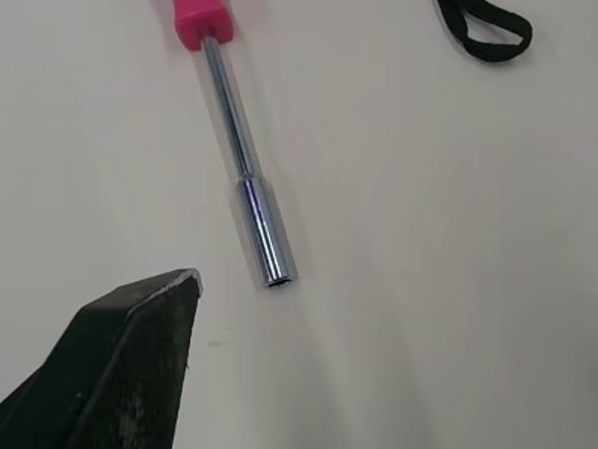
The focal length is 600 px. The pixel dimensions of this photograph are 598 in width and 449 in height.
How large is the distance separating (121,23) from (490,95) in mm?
130

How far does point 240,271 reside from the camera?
18.1 cm

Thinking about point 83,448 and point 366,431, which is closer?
point 83,448

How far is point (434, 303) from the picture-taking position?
0.561 ft

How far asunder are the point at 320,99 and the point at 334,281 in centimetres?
6.2

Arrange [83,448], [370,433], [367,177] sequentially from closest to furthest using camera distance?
[83,448], [370,433], [367,177]

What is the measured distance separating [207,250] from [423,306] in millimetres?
67

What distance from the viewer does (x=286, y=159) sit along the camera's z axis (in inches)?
7.54

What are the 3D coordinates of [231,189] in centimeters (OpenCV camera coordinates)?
(-2.1, -1.1, 18.9)

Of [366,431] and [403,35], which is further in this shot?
[403,35]

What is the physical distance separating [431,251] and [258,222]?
2.06 inches

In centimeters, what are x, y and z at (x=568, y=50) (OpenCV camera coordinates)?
(9.0, -5.8, 19.1)

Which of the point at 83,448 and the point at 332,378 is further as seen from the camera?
the point at 332,378

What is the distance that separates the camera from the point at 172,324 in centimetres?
9.1

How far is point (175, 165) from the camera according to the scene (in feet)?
0.638

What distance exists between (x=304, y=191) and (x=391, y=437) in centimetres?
7.8

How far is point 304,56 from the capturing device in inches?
7.96

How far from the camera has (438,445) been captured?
158mm

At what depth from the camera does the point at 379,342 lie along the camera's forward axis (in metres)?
0.170

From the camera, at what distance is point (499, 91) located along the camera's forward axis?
18.9 centimetres

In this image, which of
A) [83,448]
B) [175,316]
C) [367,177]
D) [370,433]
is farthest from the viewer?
[367,177]

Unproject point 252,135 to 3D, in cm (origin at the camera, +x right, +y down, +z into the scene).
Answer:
(-1.5, -2.9, 19.6)

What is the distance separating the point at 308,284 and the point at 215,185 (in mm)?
44
